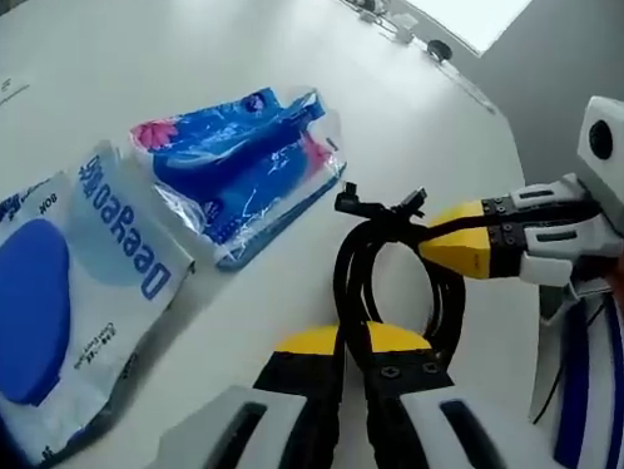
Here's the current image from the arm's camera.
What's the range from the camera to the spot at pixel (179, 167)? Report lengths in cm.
It's roughly 11.5 cm from the lens.
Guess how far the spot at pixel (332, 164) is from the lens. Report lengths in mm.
195 mm.
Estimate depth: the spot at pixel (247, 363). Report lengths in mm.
Approximately 116 mm.
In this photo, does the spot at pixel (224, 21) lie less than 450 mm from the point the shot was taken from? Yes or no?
Yes
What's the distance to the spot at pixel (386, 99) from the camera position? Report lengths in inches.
Its depth is about 13.2 in.
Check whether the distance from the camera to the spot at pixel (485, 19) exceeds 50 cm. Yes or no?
Yes
